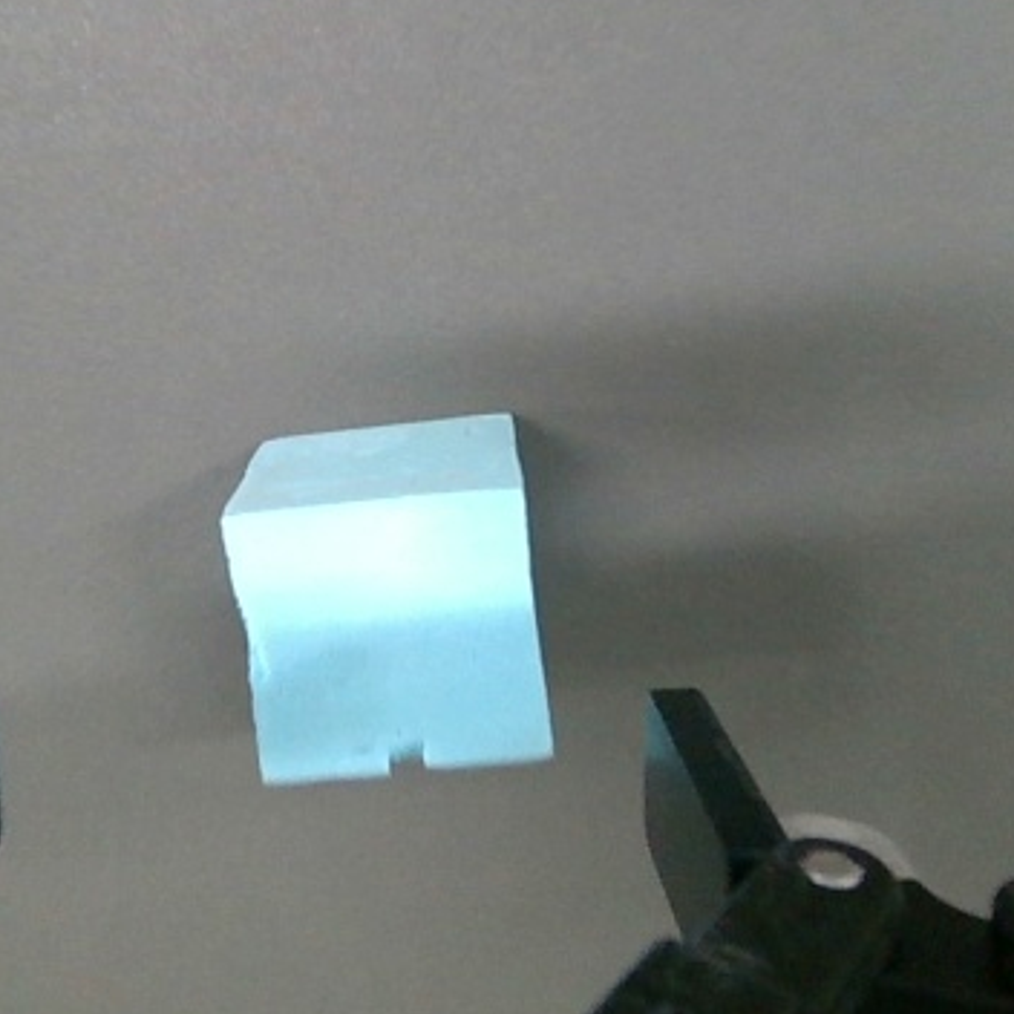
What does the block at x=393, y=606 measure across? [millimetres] about 57 mm
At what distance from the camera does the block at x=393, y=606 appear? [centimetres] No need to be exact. about 21 cm
